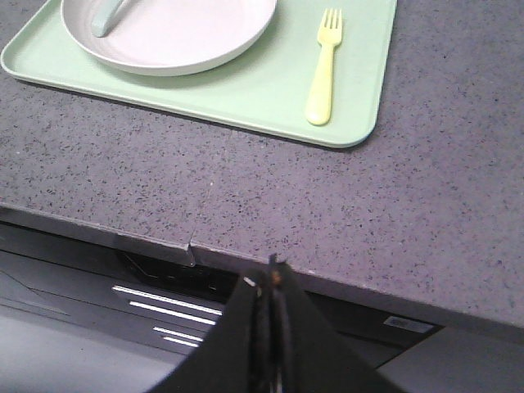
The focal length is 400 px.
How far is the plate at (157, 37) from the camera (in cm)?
39.3
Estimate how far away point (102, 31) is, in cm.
42.1
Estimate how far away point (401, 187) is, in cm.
33.9
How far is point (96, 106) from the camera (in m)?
0.39
